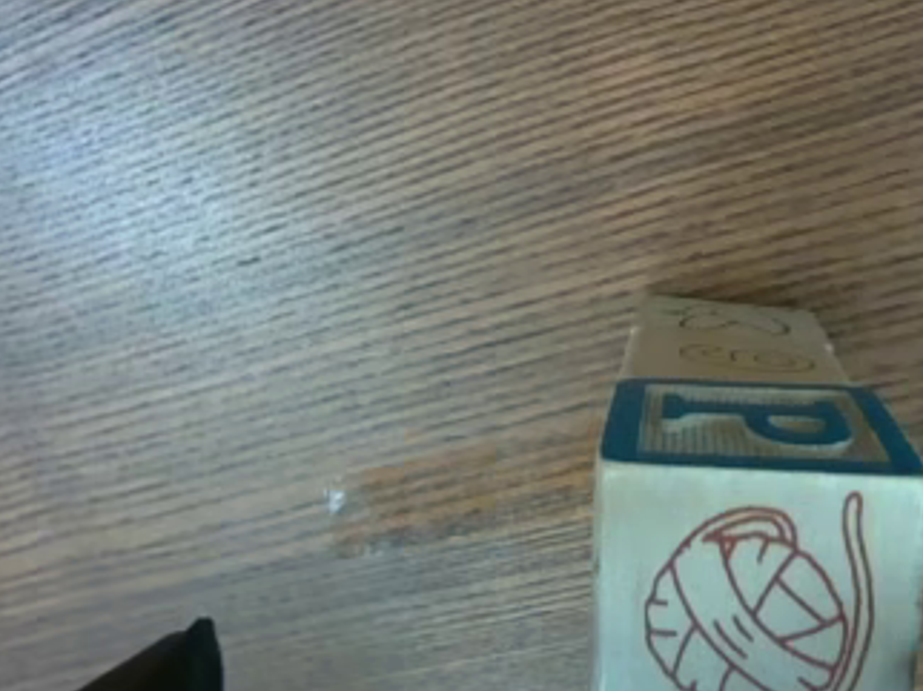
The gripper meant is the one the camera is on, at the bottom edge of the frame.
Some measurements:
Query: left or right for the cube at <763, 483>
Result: right
